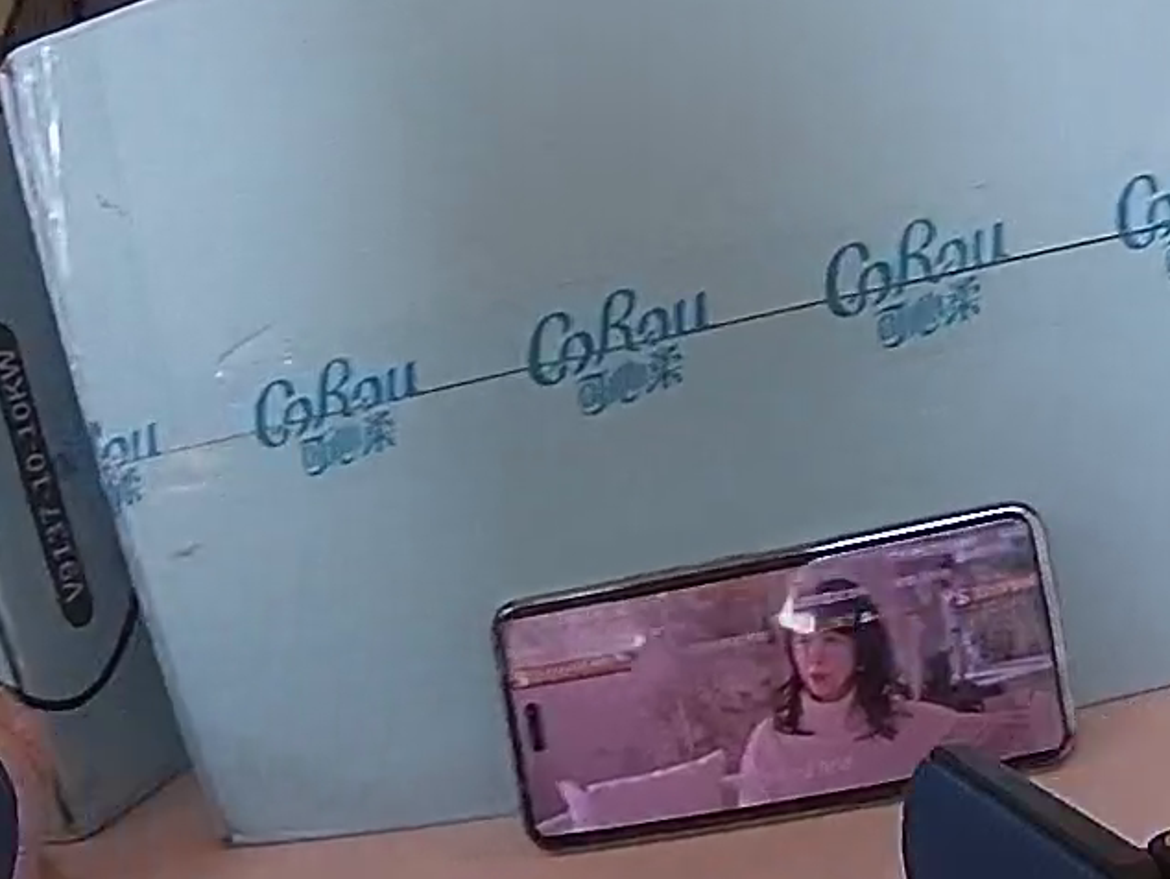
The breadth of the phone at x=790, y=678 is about 75 mm.
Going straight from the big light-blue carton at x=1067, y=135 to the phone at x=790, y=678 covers 175 mm.
